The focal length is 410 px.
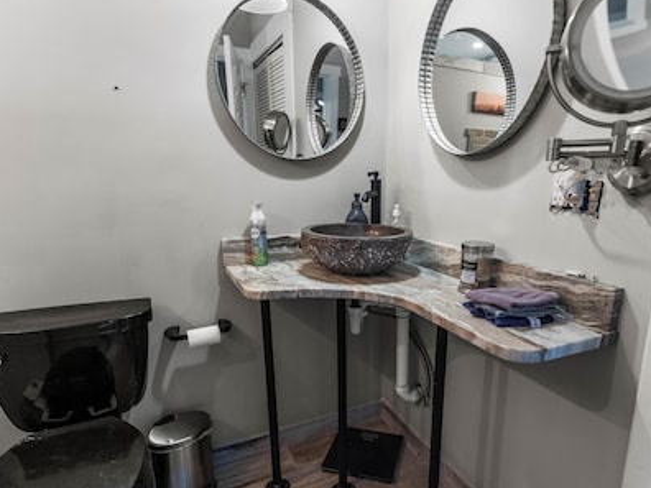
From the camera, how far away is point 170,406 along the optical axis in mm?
1615

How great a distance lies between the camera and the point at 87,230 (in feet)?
4.72

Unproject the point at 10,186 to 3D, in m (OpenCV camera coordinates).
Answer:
(-0.95, -0.17, 1.36)

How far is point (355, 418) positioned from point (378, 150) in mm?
1263

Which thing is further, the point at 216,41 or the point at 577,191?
the point at 216,41

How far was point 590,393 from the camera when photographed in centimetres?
93

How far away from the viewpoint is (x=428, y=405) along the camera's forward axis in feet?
5.30

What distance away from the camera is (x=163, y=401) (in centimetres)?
160

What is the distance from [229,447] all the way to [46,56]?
153 centimetres

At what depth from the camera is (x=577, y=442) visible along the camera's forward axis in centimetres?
97

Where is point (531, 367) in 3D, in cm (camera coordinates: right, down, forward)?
(62, 37, 112)

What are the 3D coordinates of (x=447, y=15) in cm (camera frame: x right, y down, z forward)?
(41, -74, 136)

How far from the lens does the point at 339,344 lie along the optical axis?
153 centimetres

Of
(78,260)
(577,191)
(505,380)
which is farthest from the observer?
(78,260)

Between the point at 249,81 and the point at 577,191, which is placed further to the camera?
the point at 249,81

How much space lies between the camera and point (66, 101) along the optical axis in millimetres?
1376

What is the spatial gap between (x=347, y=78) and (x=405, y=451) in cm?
160

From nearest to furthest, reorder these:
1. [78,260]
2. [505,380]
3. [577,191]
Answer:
[577,191]
[505,380]
[78,260]

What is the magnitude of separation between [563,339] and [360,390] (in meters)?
1.25

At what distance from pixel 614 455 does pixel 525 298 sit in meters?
0.45

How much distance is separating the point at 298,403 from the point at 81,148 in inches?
50.2

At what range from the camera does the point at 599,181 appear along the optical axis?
88cm

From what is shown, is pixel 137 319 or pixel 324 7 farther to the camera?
pixel 324 7
